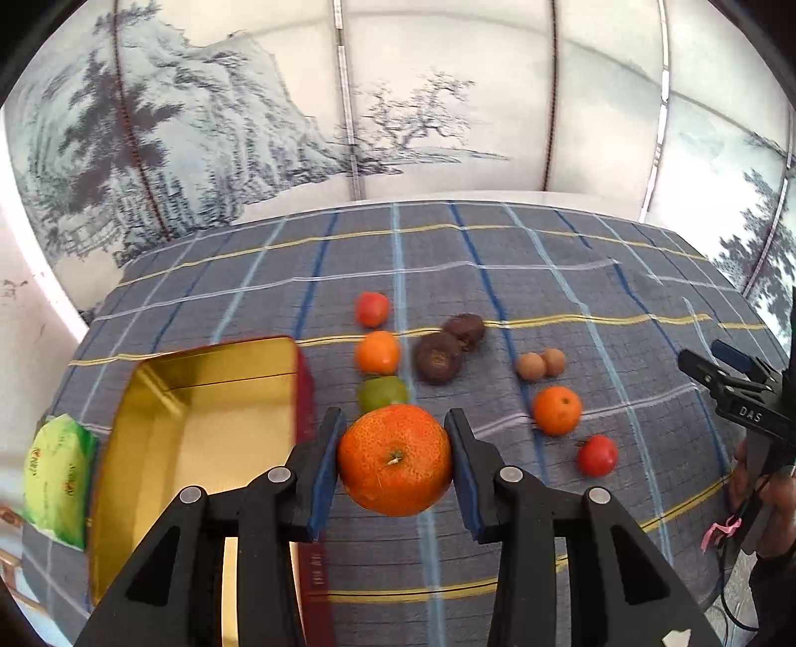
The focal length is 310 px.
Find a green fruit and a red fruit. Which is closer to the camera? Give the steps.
Green fruit: pixel (379, 391), depth: about 20.9 cm
Red fruit: pixel (598, 457), depth: about 16.6 cm
Comparison: 16.6 < 20.9
Closer to the camera: red fruit
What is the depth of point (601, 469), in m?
0.164
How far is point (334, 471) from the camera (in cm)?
9.0
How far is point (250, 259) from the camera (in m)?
0.422
